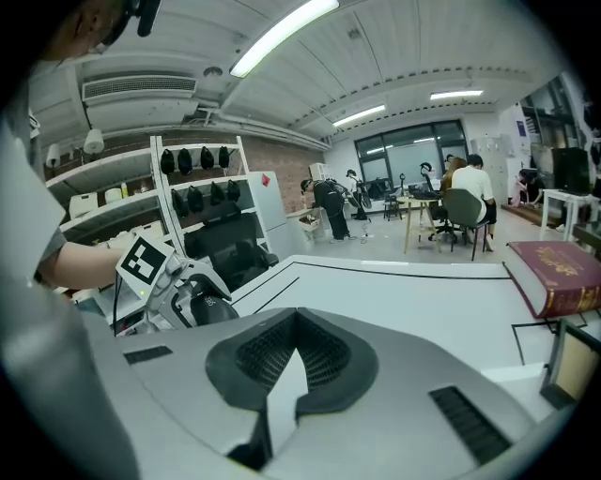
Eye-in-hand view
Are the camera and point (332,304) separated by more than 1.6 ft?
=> no
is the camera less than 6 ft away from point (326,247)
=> no
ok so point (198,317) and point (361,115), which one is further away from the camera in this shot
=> point (361,115)
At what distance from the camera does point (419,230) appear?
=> about 5.2 ft
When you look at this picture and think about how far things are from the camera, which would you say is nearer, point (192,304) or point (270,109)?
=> point (192,304)
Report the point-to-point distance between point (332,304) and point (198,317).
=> about 0.8 ft
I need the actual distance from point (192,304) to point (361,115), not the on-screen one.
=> about 12.9 ft
